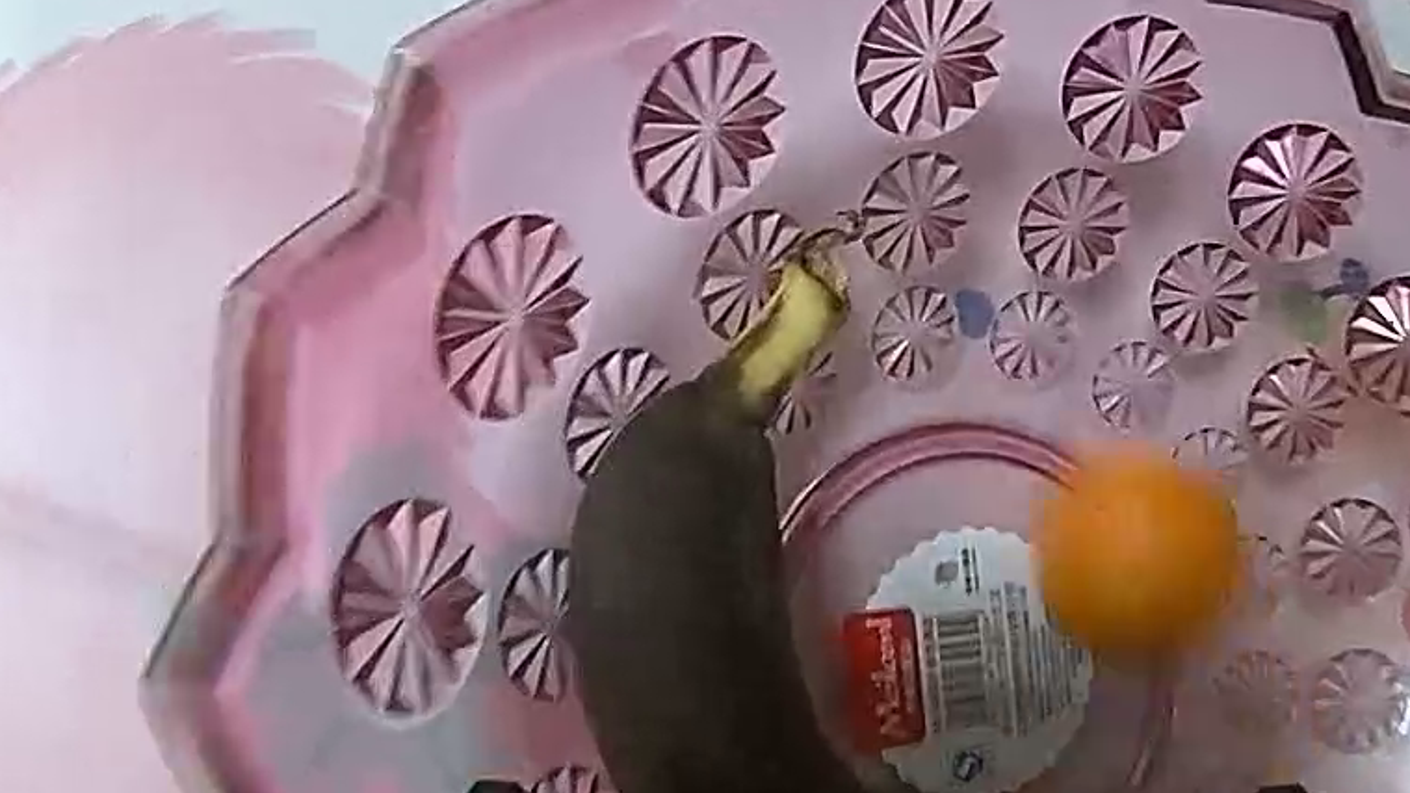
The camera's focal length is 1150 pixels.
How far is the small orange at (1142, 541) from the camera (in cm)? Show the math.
Real size: about 4.2 cm
Opposite edges: (1077, 643), (1190, 468)
Size in the image = sqrt((1190 - 1077)^2 + (643 - 468)^2) = 208 px
Distance from the camera = focal length * real size / size in the image = 1150 * 4.2 / 208 = 23.2 cm
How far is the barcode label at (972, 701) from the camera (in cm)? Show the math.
Real size: about 5.2 cm
Opposite edges: (895, 561), (1018, 784)
Size in the image = sqrt((1018 - 895)^2 + (784 - 561)^2) = 255 px
Distance from the camera = focal length * real size / size in the image = 1150 * 5.2 / 255 = 23.5 cm
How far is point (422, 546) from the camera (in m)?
0.14
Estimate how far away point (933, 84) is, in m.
0.19
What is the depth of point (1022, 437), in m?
0.23
